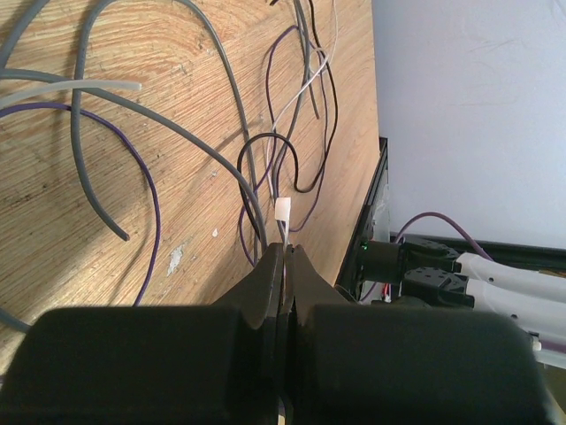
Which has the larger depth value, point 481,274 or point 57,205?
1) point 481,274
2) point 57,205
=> 1
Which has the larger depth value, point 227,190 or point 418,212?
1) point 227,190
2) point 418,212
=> 2
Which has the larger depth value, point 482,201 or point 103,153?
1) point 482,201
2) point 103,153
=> 1
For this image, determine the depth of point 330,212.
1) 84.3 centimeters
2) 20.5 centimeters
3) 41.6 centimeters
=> 3
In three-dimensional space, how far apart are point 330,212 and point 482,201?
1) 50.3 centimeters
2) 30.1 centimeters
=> 1
